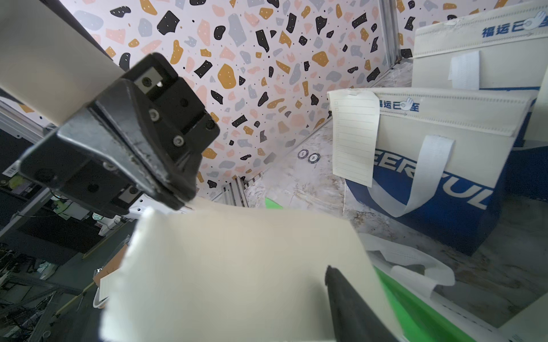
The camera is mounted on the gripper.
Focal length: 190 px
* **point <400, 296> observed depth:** 12cm.
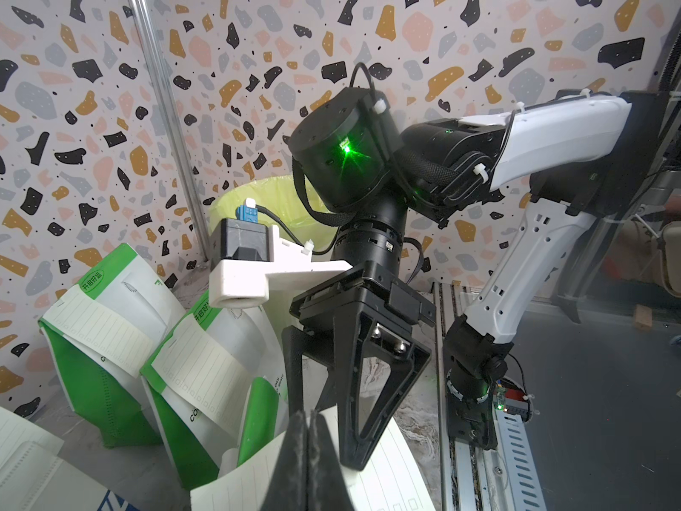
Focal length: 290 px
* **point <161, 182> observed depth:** 75cm.
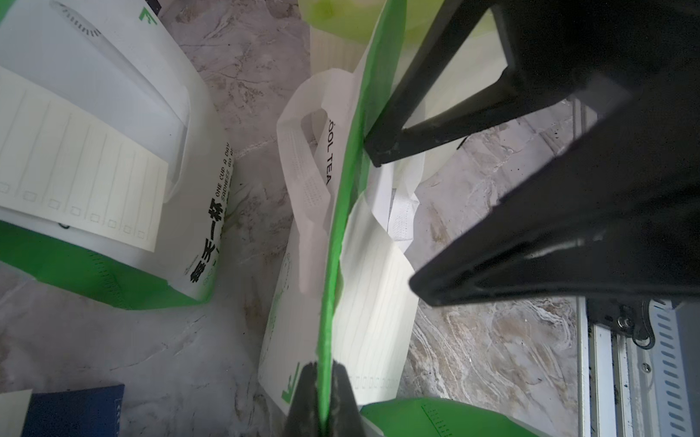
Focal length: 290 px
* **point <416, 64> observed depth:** 11cm.
